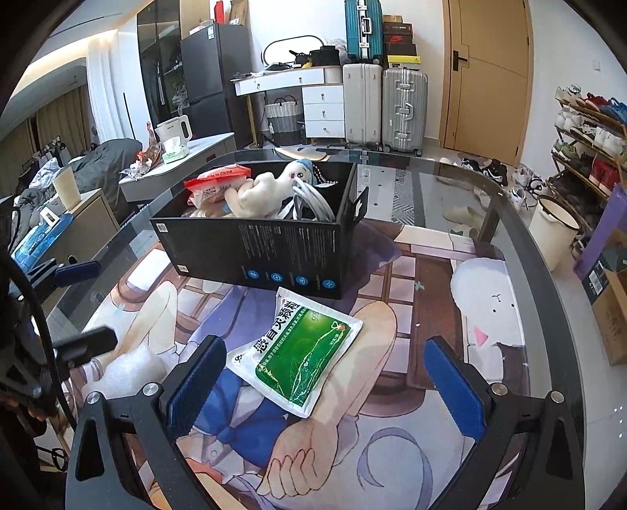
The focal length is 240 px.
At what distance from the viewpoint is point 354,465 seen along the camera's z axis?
0.107 meters

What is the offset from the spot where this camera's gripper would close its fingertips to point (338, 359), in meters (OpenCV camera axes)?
(0.008, 0.024, 0.029)

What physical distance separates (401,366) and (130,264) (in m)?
0.354

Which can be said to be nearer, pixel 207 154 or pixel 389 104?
pixel 207 154

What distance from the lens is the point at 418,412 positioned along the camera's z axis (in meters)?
0.127

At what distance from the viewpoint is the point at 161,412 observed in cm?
5.7

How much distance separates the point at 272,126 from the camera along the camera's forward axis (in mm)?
1926

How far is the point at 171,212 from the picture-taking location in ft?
0.653

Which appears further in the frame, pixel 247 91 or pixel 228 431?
pixel 247 91

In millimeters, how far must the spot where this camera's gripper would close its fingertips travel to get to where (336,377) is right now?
40

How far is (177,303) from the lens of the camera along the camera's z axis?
7.81 inches

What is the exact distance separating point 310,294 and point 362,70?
6.252 ft

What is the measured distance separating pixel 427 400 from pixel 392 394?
25 millimetres

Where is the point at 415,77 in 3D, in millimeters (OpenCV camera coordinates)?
(657, -1405, 1224)

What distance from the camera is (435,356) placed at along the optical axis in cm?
9.6

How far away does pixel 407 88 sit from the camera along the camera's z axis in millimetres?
1306

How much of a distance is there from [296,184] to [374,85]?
185.6cm

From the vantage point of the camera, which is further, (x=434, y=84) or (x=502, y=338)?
(x=434, y=84)

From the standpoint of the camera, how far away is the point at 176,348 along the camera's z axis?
0.541ft

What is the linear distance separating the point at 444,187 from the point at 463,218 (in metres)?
0.117

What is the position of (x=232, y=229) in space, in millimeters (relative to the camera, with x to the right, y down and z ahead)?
(-67, -31, 164)

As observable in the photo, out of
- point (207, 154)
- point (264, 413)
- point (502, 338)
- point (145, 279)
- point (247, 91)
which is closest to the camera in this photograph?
point (264, 413)

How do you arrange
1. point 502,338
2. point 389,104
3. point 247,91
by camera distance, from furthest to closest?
point 247,91, point 389,104, point 502,338

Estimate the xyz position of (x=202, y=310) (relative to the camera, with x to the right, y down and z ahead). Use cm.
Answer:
(-11.0, 3.4, 19.3)

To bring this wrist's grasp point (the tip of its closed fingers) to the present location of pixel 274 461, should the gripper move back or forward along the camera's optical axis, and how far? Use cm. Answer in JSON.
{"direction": "back", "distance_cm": 2.0}

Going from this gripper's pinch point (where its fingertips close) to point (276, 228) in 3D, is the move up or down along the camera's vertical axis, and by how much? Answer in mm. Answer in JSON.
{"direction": "up", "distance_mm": 65}

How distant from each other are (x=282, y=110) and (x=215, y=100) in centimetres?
69.9
